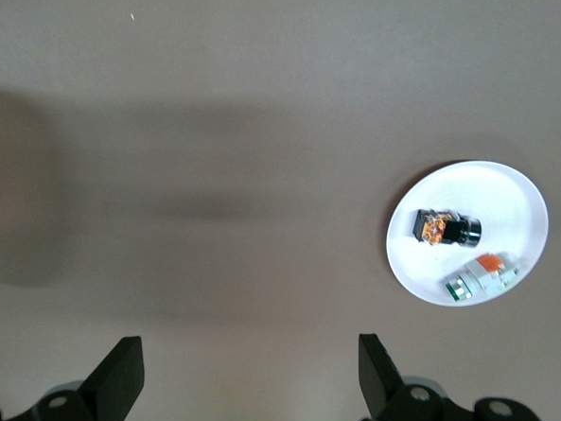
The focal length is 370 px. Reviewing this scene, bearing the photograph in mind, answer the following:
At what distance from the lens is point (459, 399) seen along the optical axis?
0.531 m

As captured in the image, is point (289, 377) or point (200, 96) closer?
point (200, 96)

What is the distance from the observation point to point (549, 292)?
0.472 meters

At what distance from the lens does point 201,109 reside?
409 mm

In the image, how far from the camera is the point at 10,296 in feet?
1.628

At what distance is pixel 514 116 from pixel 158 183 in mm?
412

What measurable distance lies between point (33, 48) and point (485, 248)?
571 mm

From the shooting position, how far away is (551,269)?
18.15 inches

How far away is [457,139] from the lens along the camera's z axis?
0.413 m

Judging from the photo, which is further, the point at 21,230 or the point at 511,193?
the point at 21,230

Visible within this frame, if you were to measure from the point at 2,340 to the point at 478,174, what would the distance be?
0.677 meters

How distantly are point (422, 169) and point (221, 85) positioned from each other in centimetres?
24.7

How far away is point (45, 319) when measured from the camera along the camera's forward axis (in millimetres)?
507

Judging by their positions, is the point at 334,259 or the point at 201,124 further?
the point at 334,259

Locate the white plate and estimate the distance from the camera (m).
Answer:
(508, 188), 0.422 m

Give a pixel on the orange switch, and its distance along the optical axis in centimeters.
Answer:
(447, 229), 41.4 centimeters

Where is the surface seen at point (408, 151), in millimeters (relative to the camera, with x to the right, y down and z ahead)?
(146, -67, 419)

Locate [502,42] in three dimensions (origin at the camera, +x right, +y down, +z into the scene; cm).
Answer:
(23.0, -17.5, 37.9)

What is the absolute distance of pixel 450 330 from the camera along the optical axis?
0.494m
